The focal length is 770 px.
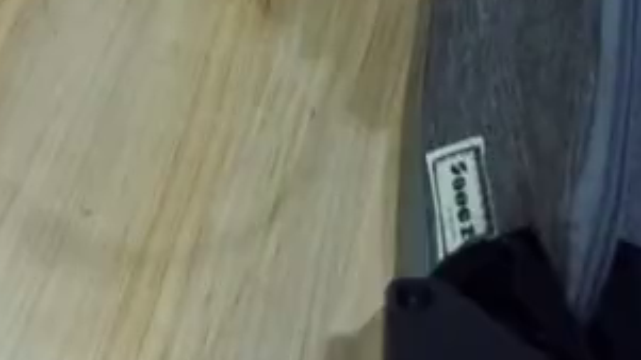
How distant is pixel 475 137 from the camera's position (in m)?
0.221

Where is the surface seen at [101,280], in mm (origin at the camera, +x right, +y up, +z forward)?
(-70, -32, 253)

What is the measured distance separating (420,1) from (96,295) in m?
0.155

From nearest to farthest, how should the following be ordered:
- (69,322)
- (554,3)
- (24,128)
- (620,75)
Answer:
(620,75), (554,3), (69,322), (24,128)

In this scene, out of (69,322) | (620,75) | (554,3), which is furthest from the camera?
(69,322)

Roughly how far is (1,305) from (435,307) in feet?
0.547

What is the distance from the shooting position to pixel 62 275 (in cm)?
25.3

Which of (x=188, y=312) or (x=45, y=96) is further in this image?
(x=45, y=96)

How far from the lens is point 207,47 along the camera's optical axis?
28.1 cm

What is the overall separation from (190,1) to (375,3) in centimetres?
6.8

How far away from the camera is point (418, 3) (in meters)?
0.290

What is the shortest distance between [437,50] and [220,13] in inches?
3.53

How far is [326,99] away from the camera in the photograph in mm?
276

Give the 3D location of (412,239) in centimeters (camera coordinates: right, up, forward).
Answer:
(2.9, -1.9, 24.3)

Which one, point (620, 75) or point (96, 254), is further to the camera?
point (96, 254)

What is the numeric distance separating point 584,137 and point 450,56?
0.221 ft

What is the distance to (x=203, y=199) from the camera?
26.2 centimetres

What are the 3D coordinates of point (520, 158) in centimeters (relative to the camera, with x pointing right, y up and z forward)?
(5.3, 0.6, 20.2)

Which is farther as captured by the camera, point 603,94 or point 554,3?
point 554,3

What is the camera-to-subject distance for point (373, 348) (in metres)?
0.247

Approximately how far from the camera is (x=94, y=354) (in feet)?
0.804

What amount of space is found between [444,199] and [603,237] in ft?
0.206

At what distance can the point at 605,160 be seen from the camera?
17.2cm
